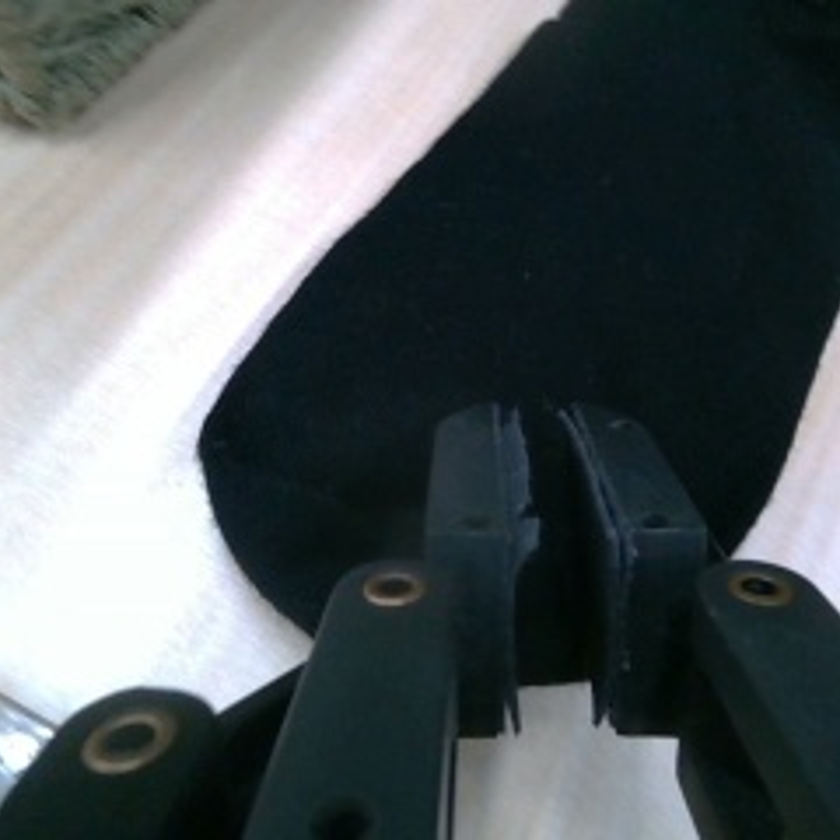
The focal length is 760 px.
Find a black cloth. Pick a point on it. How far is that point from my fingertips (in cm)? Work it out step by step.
Where the fingertips would meet: at (528, 470), depth ~ 11.4 cm
Black cloth: at (603, 257), depth ~ 12.5 cm
Ahead = object depth - fingertip depth = 12.5 - 11.4 = 1.1 cm
Right of the fingertips ~ 1.3 cm
Down from the fingertips ~ -3.4 cm
Straight-line distance = sqrt(ahead**2 + right**2 + down**2) = sqrt(1.1**2 + 1.3**2 + (-3.4)**2) = 3.8 cm
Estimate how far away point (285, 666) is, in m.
0.096
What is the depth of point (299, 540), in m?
0.091
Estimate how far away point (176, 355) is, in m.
0.115
